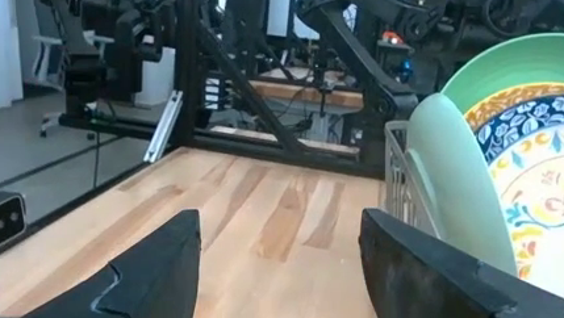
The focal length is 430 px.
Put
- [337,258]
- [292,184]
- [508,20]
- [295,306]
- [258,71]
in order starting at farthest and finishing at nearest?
[258,71]
[292,184]
[508,20]
[337,258]
[295,306]

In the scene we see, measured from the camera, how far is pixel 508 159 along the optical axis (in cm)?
38.2

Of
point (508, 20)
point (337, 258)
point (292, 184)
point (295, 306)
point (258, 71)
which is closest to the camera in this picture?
point (295, 306)

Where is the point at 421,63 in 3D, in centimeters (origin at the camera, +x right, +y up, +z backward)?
(21.2, 14.6, -67.2)

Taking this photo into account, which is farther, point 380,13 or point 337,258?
point 380,13

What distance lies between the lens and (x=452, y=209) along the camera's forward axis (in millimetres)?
285

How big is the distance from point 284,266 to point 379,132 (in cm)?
35.6

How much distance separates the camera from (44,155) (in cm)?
299.7

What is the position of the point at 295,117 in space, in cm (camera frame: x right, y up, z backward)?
(6.1, 20.5, -213.1)

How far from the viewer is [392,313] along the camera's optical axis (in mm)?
91

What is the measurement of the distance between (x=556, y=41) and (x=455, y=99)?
12.2 cm

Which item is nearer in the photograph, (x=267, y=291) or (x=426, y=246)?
(x=426, y=246)

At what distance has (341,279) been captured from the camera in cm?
44.9

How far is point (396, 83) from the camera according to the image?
0.716 metres

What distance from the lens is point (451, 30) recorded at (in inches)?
24.52

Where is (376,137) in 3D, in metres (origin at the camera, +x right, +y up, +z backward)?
(0.160, 0.037, -0.744)

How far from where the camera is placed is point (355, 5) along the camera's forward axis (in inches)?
30.71

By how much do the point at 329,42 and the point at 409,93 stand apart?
7.13 inches

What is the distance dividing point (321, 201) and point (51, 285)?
1.247 ft

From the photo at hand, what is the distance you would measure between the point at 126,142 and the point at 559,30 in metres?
0.731

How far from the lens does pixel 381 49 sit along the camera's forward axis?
790mm

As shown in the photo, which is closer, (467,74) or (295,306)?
(295,306)

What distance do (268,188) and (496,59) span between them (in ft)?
1.157
